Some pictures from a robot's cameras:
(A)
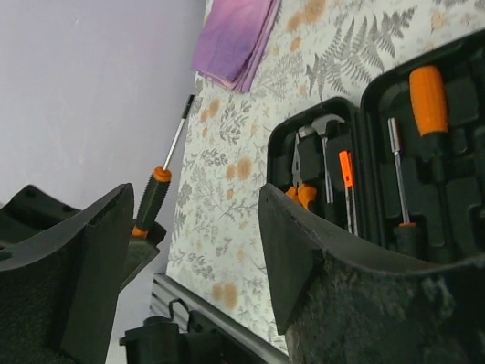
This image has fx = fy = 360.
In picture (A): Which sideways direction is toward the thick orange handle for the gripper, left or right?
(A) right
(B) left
(A)
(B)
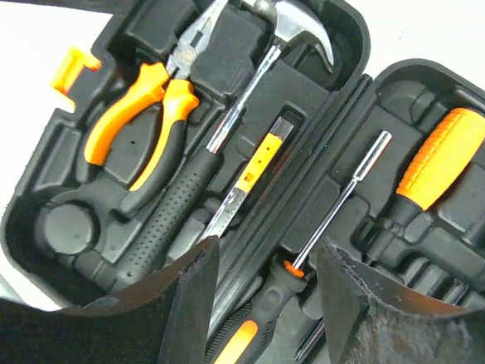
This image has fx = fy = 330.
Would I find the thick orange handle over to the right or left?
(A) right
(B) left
(A)
